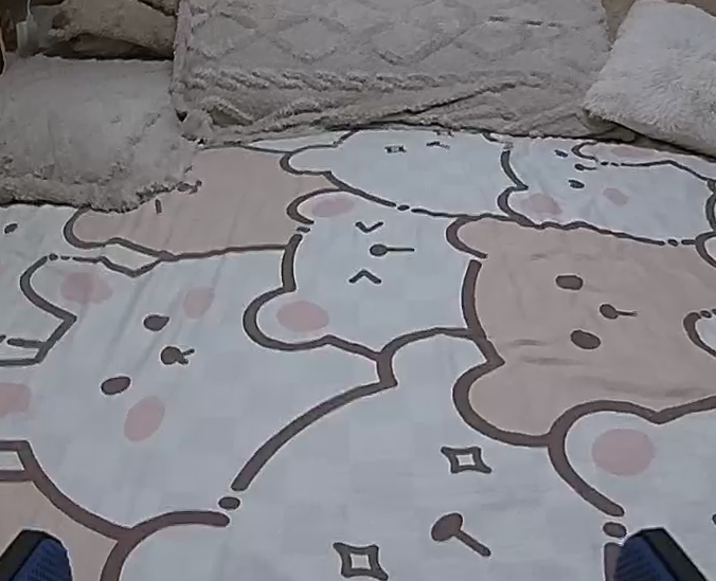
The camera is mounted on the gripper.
Say the depth of the surface at 162,128.
A. 81.9 cm
B. 143.4 cm
A
what is distance of the surface at 648,87 to the camera
A. 56.1 cm
B. 122.4 cm
C. 82.8 cm
C
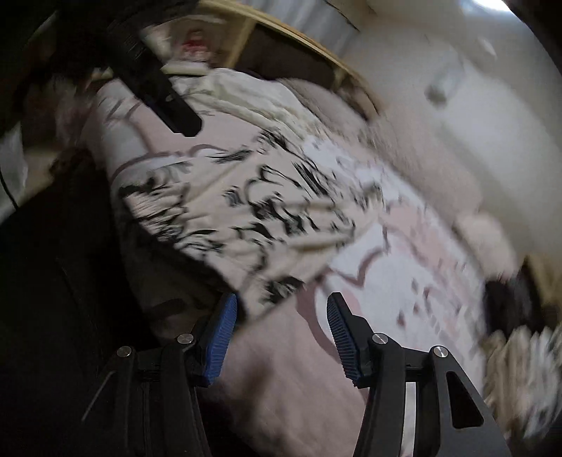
Say the depth of the surface at 205,154.
A. 24.7 cm
B. 66.1 cm
C. 40.4 cm
D. 15.1 cm
A
what is distance of the surface at 398,96 to the camera
A. 58.3 cm
B. 101.6 cm
C. 177.2 cm
B
